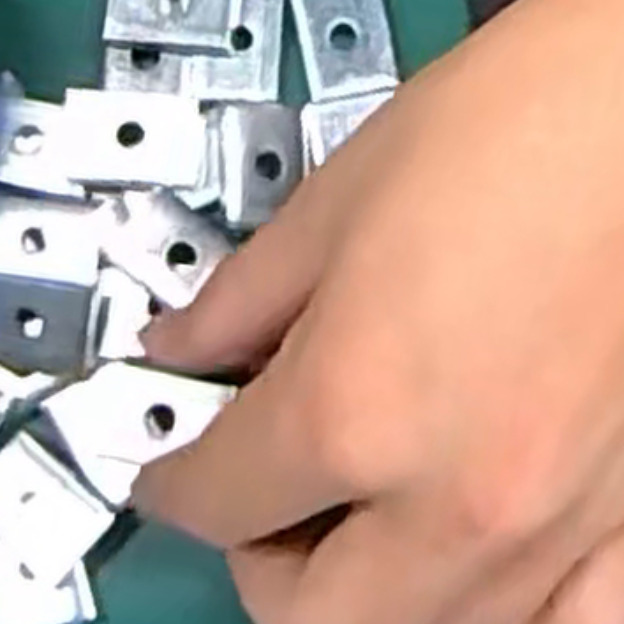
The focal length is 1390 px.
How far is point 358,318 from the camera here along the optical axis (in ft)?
0.689

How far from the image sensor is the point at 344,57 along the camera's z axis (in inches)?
11.87

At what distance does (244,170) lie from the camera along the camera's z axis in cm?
29.3

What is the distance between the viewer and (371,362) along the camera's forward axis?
8.20 inches

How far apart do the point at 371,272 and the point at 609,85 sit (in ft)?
0.148

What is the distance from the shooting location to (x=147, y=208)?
296 millimetres

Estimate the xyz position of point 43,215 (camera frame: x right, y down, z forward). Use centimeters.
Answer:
(-5.7, -2.0, 29.5)

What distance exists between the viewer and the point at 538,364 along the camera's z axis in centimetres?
20.8

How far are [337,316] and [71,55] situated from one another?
0.125 metres

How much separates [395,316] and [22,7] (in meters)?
0.145

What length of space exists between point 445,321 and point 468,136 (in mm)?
29

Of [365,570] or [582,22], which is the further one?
[365,570]

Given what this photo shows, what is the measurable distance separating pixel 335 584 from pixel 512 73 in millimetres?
90

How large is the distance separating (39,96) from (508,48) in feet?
0.420

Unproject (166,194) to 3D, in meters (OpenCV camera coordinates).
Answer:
(-0.031, -0.025, 0.295)

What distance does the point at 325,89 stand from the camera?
0.992 ft

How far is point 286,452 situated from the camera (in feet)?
0.714

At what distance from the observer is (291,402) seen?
0.216 metres

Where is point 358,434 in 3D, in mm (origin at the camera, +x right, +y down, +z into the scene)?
(7, 18, 209)
